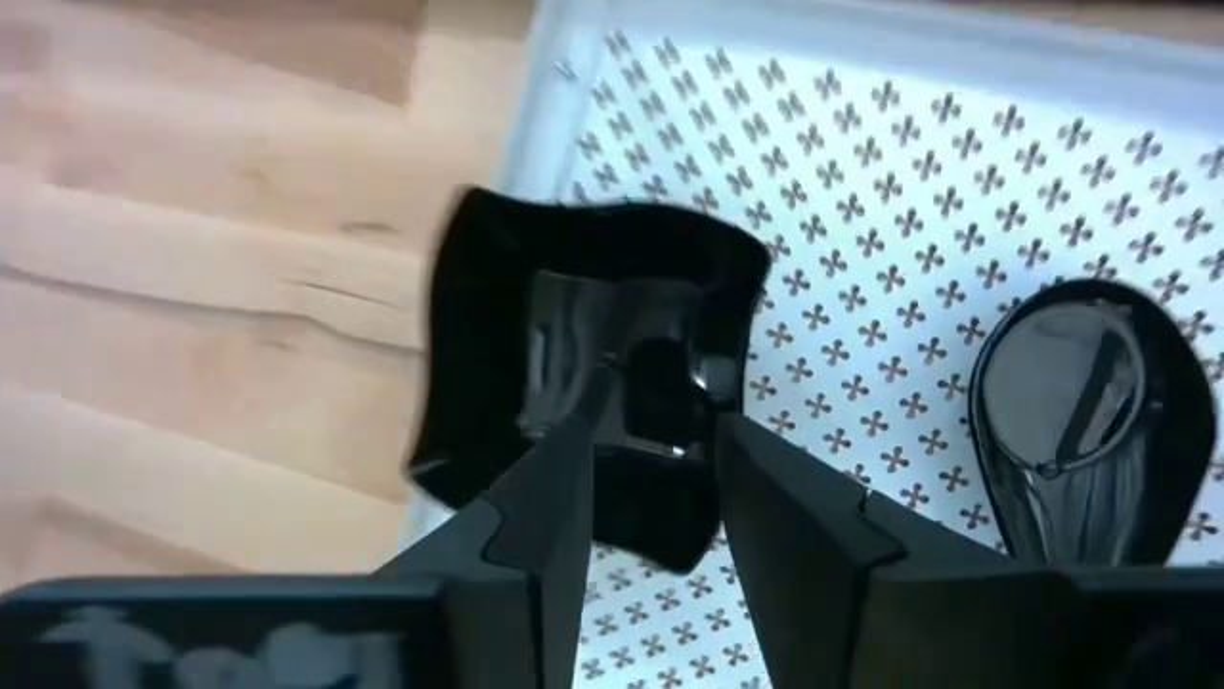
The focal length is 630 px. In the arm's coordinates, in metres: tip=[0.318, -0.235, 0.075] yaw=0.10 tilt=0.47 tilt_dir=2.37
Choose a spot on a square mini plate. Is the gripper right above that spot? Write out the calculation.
Square mini plate: pixel (595, 391)
Spot straight below the gripper: (728, 401)
Offset right in the picture ≈ -0.037 m
Offset up in the picture ≈ 0.004 m
Picture right, in the arm's axes = (cos(yaw), sin(yaw)) = (cos(0.10), sin(0.10)) = (0.995, 0.100)
Picture up, in the arm's axes = (-sin(yaw), cos(yaw)) = (-0.100, 0.995)
Move = offset right × picture right + offset up × picture up = -0.037 × (0.995, 0.100) + 0.004 × (-0.100, 0.995) = (-0.037, 0.000) m
Goal = tip + move = (0.318, -0.235) + (-0.037, 0.000) = (0.281, -0.235) m
Distance to move = √((-0.037)² + 0.000²) = 0.037 m
Lined up (within 0.02 m)? 0.037 ≥ 0.02, so no
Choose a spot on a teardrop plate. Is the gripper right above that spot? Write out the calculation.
Teardrop plate: pixel (1075, 414)
Spot straight below the gripper: (728, 401)
Offset right in the picture ≈ 0.085 m
Offset up in the picture ≈ 0.000 m
Picture right, in the arm's axes = (cos(yaw), sin(yaw)) = (cos(0.10), sin(0.10)) = (0.995, 0.100)
Picture up, in the arm's axes = (-sin(yaw), cos(yaw)) = (-0.100, 0.995)
Move = offset right × picture right + offset up × picture up = 0.085 × (0.995, 0.100) + 0.000 × (-0.100, 0.995) = (0.085, 0.009) m
Goal = tip + move = (0.318, -0.235) + (0.085, 0.009) = (0.403, -0.226) m
Distance to move = √(0.085² + 0.009²) = 0.085 m
Lined up (within 0.02 m)? 0.085 ≥ 0.02, so no
